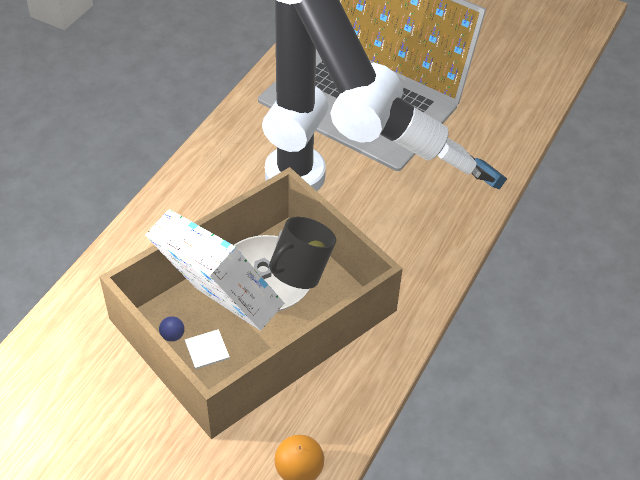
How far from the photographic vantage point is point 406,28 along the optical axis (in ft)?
6.743

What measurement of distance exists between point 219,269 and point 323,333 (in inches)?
8.63

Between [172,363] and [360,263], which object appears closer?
[172,363]

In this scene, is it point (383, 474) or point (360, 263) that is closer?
point (360, 263)

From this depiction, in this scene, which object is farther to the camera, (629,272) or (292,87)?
(629,272)

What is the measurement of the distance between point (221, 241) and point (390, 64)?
77.0 centimetres

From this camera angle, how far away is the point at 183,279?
5.786 ft

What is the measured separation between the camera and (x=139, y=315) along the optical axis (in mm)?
1571

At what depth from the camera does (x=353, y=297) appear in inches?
63.14

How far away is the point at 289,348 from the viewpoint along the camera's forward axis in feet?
5.089

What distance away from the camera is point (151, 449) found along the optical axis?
61.12 inches

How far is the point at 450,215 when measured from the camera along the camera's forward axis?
6.183 feet

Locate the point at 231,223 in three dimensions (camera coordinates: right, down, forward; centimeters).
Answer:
(-15.7, -2.9, 175.5)

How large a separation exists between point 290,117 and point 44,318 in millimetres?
553

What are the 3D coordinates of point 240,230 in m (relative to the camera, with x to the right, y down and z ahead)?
(-0.144, -0.017, 1.788)

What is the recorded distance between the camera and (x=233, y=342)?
1.682 meters

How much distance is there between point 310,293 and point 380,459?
741 mm

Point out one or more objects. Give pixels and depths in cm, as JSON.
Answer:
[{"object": "mug", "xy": [301, 256], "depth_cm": 163.4}, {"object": "tile", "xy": [207, 349], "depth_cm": 166.5}]
